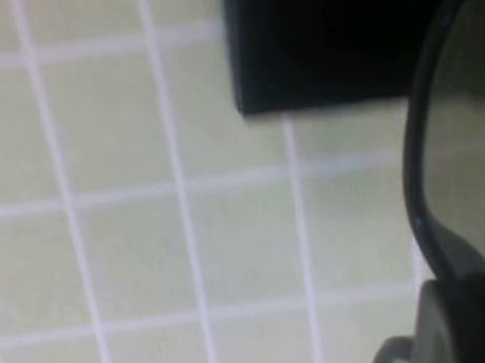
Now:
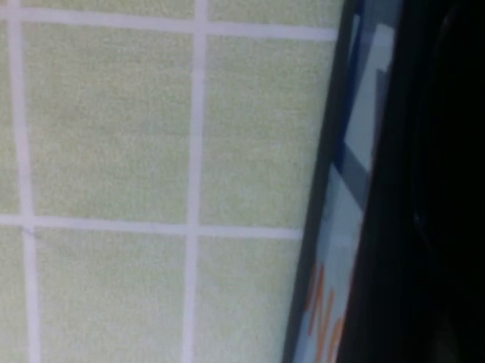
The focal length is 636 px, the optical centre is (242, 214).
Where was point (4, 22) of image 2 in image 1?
out of view
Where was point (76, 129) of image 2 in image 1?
out of view
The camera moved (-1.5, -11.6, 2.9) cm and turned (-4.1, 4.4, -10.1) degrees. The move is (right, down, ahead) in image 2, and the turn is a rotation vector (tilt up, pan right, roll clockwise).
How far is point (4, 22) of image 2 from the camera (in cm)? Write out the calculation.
In image 1: out of view, so can't triangulate
Depth ≈ 13.8 cm
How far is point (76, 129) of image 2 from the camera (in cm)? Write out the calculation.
In image 1: out of view, so can't triangulate
Depth ≈ 14.7 cm
